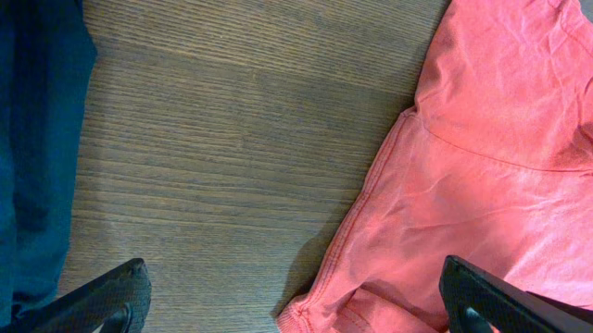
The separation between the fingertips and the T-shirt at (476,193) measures 212 millimetres.
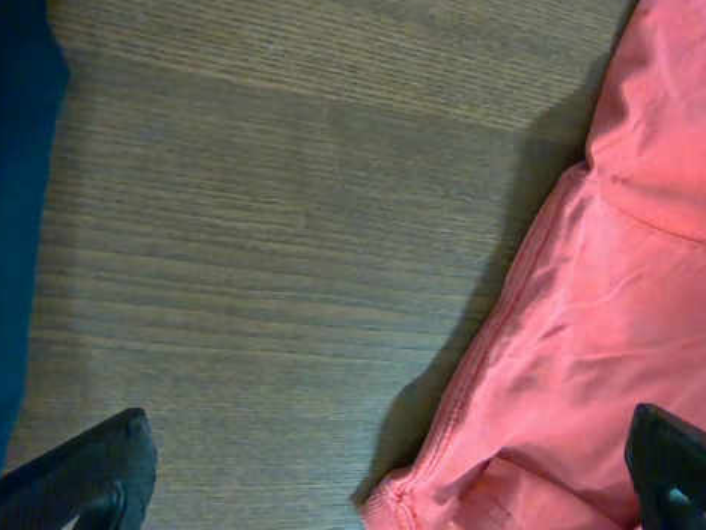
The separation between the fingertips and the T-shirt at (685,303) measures 212 millimetres.
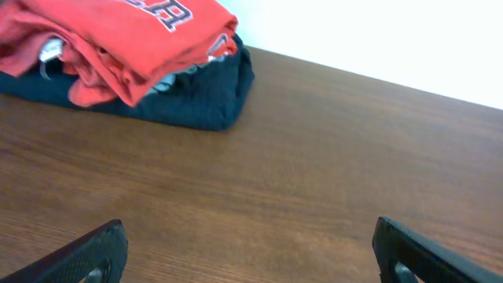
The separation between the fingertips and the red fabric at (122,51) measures 207 millimetres.
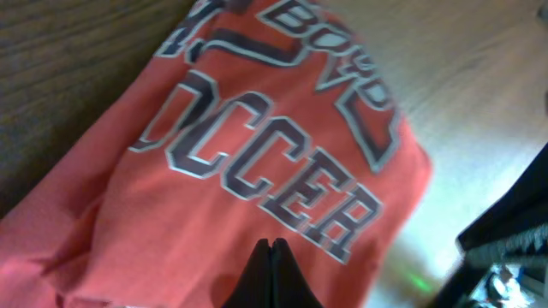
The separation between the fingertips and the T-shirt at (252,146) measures 68 millimetres.
